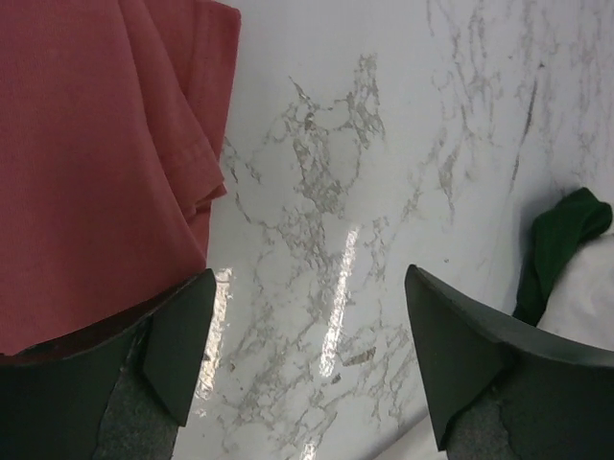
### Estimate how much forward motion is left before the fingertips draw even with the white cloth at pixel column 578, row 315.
61 millimeters

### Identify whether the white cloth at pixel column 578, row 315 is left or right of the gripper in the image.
Right

